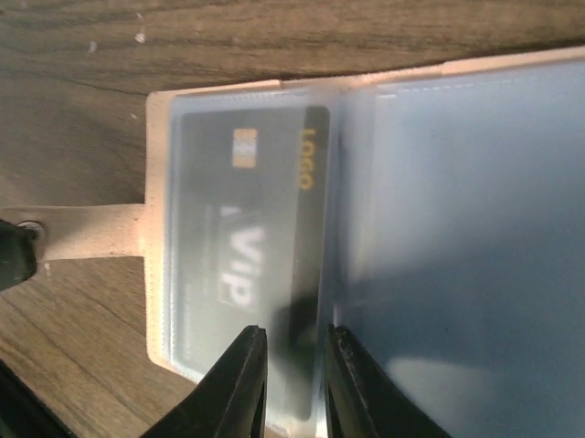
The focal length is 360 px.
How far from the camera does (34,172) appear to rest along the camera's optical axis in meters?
0.191

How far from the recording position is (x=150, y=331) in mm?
142

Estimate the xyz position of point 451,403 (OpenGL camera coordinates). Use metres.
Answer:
(0.038, -0.044, -0.084)

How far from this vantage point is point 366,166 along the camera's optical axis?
0.299ft

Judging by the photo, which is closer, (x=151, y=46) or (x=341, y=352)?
(x=341, y=352)

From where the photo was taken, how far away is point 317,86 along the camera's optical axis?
0.320ft

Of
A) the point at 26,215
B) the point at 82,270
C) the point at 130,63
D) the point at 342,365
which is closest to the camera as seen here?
the point at 342,365

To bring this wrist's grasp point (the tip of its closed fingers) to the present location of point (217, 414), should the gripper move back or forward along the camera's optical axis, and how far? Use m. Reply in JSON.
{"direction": "back", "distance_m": 0.041}

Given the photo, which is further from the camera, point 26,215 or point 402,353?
point 26,215

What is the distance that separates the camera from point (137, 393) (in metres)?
0.157

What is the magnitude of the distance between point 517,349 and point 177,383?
12.1cm

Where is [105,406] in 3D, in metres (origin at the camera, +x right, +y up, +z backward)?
(-0.090, -0.091, -0.171)

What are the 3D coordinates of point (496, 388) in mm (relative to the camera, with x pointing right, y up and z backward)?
(46, -38, -79)

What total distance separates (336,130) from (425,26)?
3.2 centimetres

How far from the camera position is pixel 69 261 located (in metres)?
0.178

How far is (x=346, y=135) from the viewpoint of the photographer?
3.68 inches

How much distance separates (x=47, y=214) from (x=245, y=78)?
8.3 centimetres

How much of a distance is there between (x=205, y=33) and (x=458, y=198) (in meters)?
0.098

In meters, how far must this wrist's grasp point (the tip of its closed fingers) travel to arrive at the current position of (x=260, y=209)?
0.039

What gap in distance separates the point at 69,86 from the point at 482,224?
0.183 metres

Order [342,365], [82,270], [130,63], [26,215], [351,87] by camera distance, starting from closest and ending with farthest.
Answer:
[342,365] → [351,87] → [26,215] → [130,63] → [82,270]

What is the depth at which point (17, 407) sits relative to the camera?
0.227 m

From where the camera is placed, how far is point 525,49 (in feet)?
0.246

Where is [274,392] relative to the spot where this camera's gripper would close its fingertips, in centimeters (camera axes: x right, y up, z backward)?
(-0.6, -1.6, -0.8)

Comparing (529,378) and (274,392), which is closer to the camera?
(529,378)

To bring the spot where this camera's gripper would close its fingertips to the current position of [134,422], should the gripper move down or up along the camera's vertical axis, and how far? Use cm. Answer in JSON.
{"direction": "down", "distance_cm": 5.8}

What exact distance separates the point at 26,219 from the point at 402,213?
11.9cm
